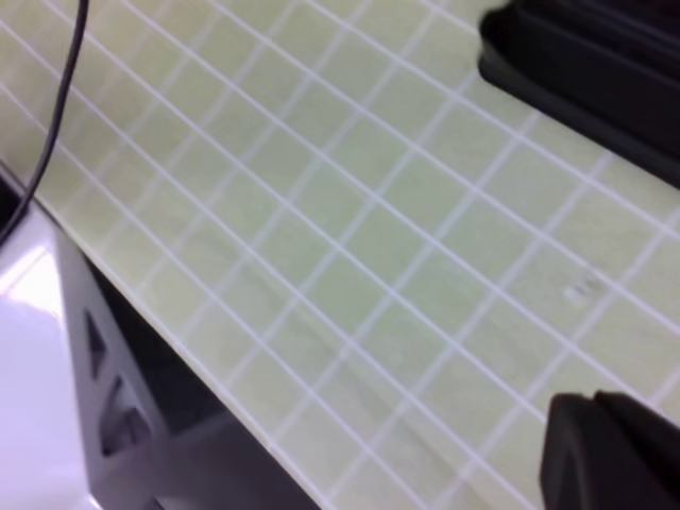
Taking depth into account, what's the distance between the point at (x=19, y=111) and the point at (x=493, y=356) in inches? A rough figure will do.
Answer:
Roughly 16 inches.
From the camera, how far is the point at (x=19, y=111) in inches? A rough figure will do.
Answer:
Roughly 21 inches.
In terms of distance to the camera, which is greater: the point at (x=219, y=324) or the point at (x=493, y=356)?
Answer:
The point at (x=219, y=324).
